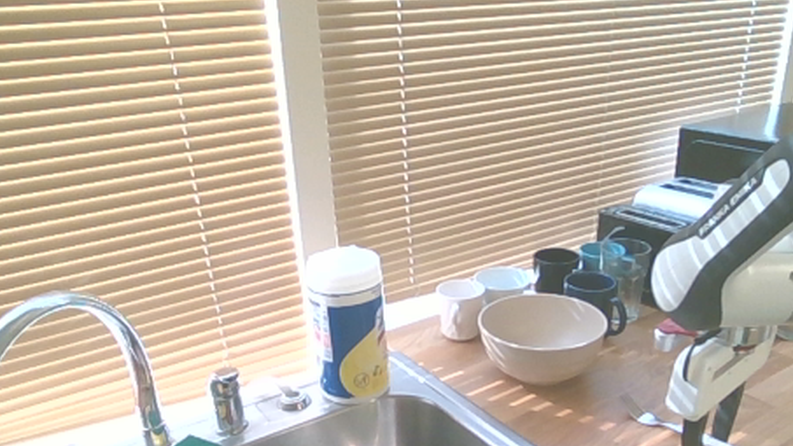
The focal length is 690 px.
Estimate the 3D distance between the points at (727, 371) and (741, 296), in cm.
18.5
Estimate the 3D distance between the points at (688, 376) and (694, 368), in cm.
1.1
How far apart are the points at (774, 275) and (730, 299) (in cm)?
4.5
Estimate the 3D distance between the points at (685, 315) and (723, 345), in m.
0.148
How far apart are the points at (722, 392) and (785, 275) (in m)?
0.204
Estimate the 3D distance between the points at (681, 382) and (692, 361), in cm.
2.7
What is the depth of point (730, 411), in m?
0.865
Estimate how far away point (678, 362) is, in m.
0.753
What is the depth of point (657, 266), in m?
0.677
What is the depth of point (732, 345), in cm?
77.2
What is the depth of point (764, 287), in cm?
63.1
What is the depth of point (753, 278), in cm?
63.0
